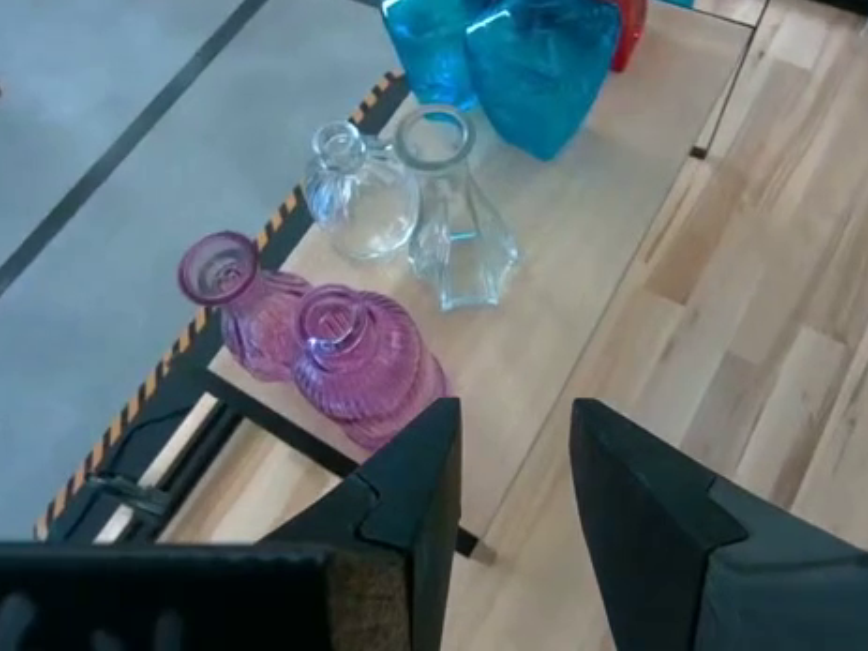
- After turning the picture upside down, would the ribbed pink vase at pixel (x=372, y=381) end up nearer the top edge than the large teal-blue vase at pixel (x=542, y=40)? Format: JSON
- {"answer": "yes"}
- Suppose an object were set at the exact midpoint of the large teal-blue vase at pixel (x=542, y=40) and the ribbed pink vase at pixel (x=372, y=381). Would it show up right of the large teal-blue vase at pixel (x=542, y=40) in the image? Format: JSON
- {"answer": "no"}
- If a laser pointer's dot moved from the large teal-blue vase at pixel (x=542, y=40) to the ribbed pink vase at pixel (x=372, y=381) on a screen displaying this picture, would it travel left or right? Format: JSON
- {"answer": "left"}
- With image rows numbered from the top starting at zero, is the row number of the large teal-blue vase at pixel (x=542, y=40) smaller than that of the ribbed pink vase at pixel (x=372, y=381)? Format: JSON
- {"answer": "yes"}
